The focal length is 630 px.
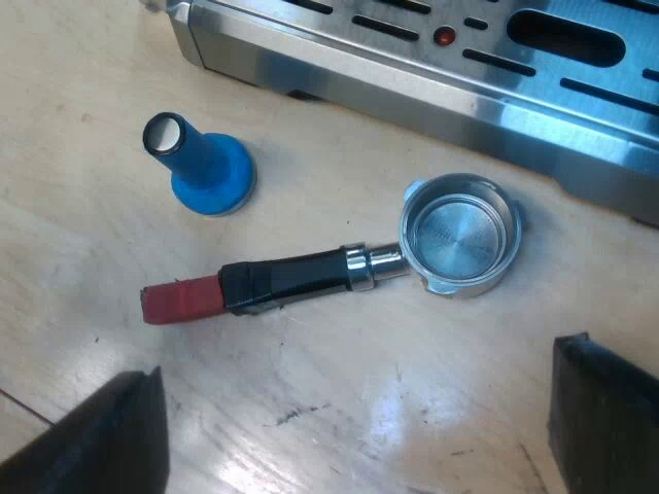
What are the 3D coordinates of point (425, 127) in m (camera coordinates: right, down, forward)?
(0.046, -0.070, 0.335)

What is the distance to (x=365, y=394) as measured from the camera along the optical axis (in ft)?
1.12

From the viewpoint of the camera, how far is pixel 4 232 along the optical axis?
41.1 centimetres

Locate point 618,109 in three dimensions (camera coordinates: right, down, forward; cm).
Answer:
(12.7, -6.7, 28.7)

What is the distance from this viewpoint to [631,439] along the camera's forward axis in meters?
0.08

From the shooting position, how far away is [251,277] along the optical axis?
13.37 inches

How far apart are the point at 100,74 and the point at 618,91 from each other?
319 millimetres

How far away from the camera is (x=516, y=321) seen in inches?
13.09

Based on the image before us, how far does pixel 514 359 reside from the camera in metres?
0.33

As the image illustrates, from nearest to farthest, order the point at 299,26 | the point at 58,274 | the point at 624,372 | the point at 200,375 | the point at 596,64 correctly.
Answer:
the point at 624,372 → the point at 596,64 → the point at 299,26 → the point at 200,375 → the point at 58,274

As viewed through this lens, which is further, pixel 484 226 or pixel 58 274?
pixel 58 274

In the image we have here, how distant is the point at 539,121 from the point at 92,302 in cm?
27.6

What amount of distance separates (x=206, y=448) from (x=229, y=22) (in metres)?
0.23

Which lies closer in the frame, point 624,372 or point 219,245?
point 624,372

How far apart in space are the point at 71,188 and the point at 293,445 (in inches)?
8.57

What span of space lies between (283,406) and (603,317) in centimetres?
17.6

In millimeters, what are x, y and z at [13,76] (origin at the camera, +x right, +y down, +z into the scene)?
(-224, -125, 437)

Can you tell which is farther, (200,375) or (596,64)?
(200,375)

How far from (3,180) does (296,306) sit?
0.22 metres

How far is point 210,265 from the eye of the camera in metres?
0.38

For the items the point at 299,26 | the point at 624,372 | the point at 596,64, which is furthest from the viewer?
the point at 299,26

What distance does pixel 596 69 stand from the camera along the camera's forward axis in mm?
293

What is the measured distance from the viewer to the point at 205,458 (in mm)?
351
